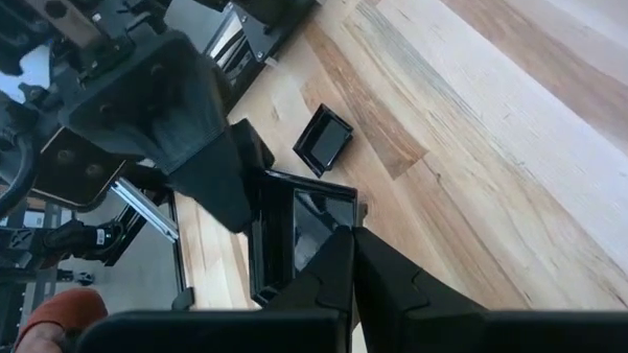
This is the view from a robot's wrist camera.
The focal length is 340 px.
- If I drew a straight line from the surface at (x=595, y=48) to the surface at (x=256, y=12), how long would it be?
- Approximately 36.5 cm.
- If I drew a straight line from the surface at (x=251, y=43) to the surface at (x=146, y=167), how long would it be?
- Approximately 28.9 cm.
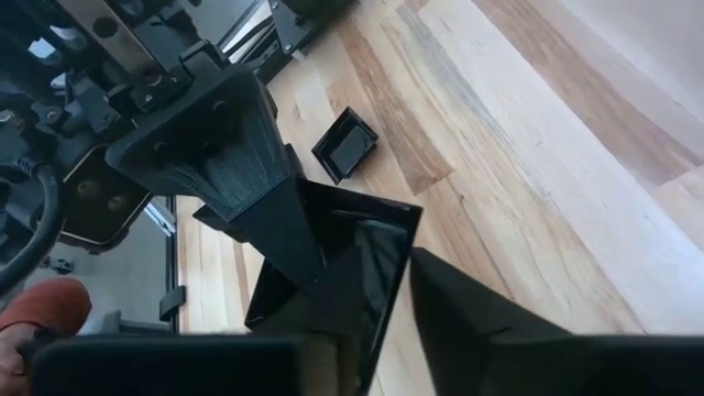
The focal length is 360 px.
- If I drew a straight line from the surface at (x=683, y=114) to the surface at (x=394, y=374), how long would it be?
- Approximately 25.5 cm.
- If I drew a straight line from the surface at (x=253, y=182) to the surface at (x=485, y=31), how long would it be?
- Approximately 27.2 cm.
